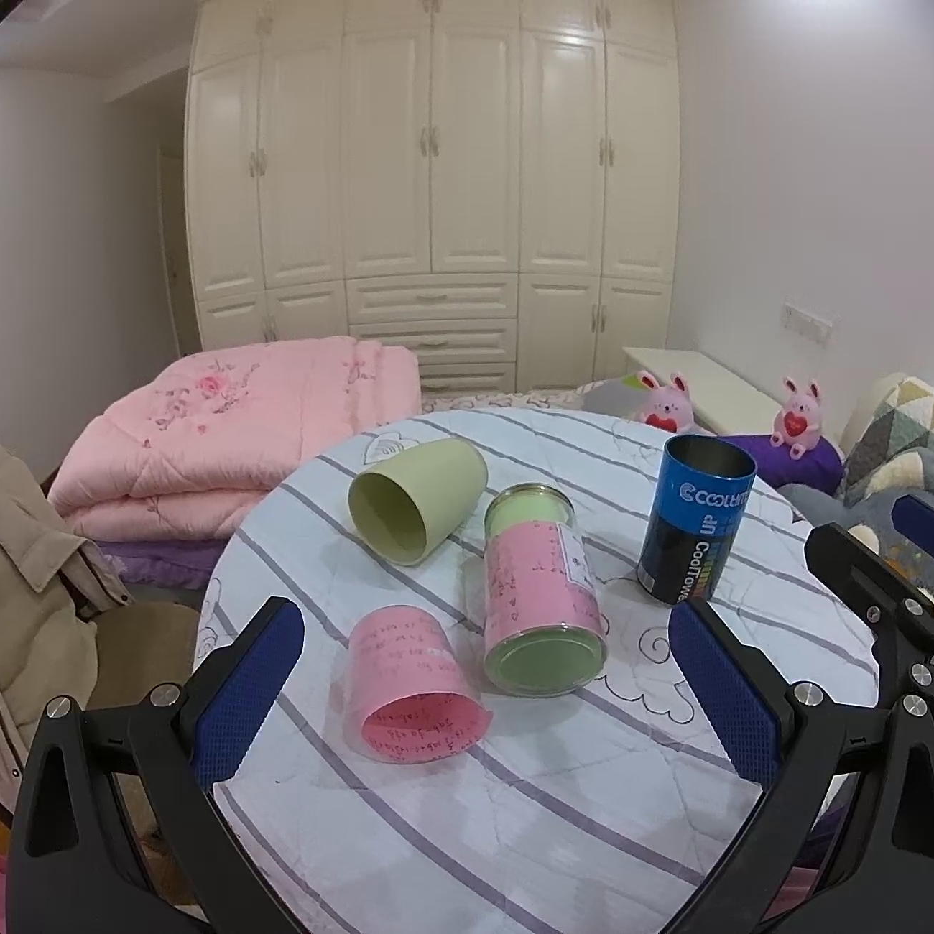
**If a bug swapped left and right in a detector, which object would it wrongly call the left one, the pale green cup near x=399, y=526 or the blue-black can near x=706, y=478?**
The blue-black can.

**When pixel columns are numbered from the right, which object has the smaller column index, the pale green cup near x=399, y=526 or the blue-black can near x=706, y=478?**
The blue-black can.

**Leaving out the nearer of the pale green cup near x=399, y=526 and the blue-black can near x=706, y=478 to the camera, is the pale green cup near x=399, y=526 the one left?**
Yes.

